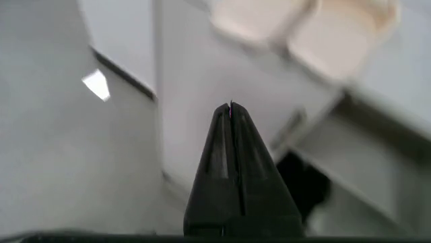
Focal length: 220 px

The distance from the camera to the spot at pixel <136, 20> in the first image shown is twenty-seven inches.
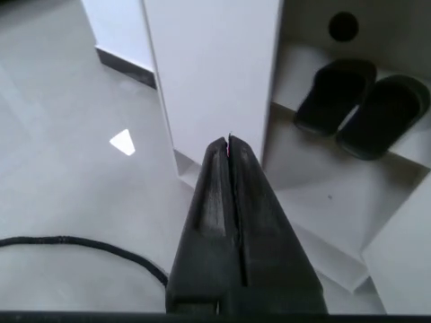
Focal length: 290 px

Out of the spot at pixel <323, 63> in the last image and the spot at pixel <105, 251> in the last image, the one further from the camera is the spot at pixel <105, 251> in the last image.
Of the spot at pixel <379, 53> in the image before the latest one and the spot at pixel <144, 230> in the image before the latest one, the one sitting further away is the spot at pixel <144, 230> in the image before the latest one.
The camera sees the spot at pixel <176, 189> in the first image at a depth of thirty-four inches.
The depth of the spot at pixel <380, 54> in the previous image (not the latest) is eleven inches.
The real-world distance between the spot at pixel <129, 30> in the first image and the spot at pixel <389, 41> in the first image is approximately twenty-eight inches.
